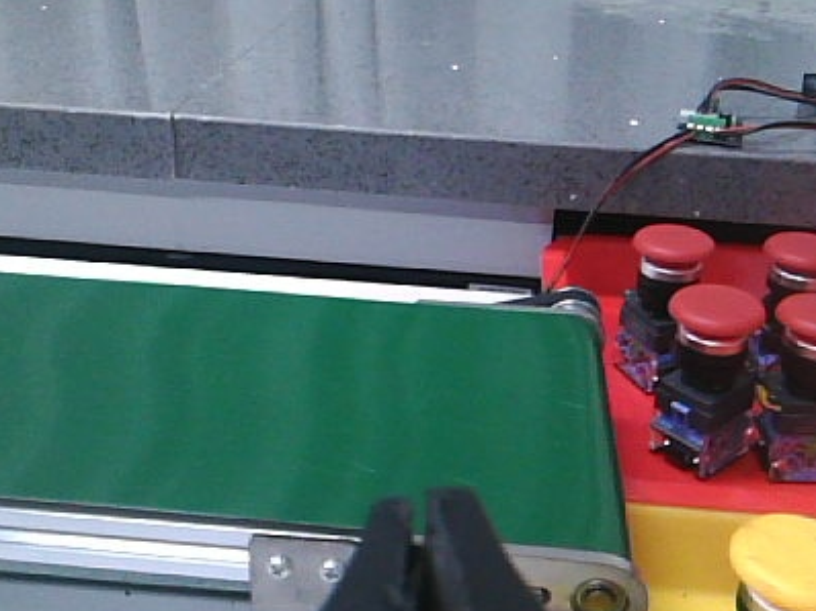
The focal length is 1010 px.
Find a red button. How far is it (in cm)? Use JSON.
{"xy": [710, 310], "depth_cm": 40.9}
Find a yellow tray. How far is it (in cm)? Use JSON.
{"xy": [681, 546], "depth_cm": 37.0}
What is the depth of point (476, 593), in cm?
8.9
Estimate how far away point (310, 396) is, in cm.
35.8
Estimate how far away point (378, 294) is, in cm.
58.8
